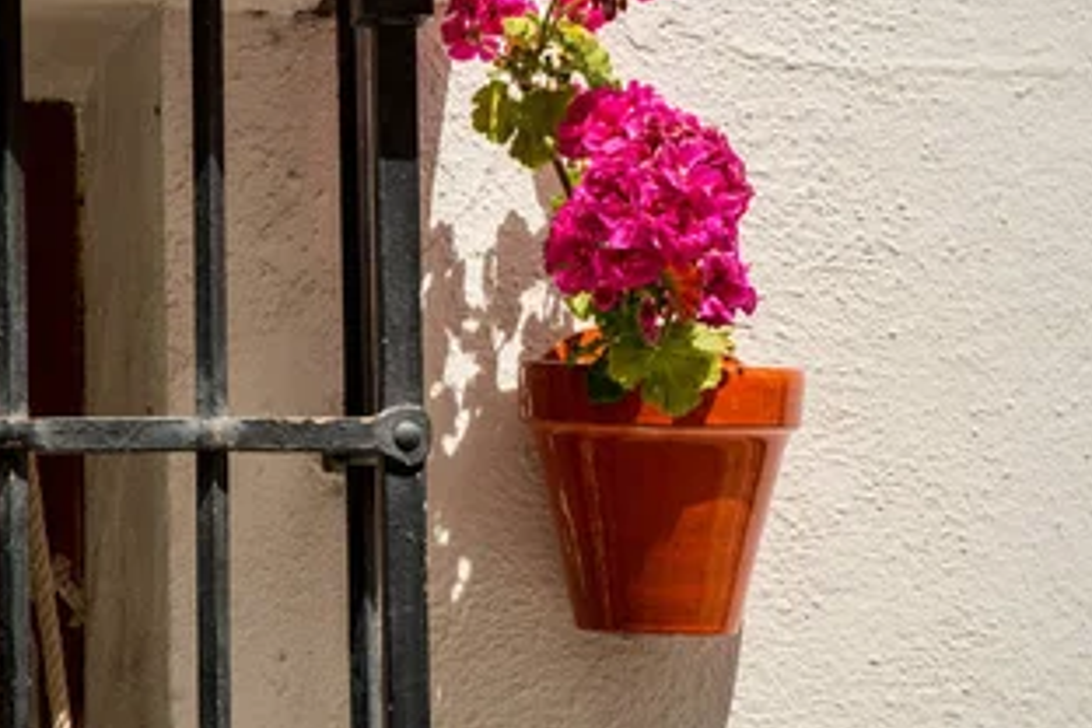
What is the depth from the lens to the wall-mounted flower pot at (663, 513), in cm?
207.2
